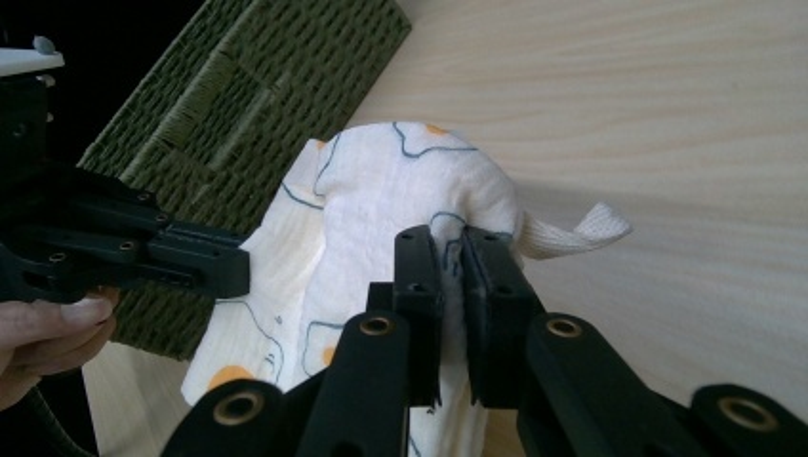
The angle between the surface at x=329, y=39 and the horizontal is 88 deg.
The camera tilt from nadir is 49 deg.
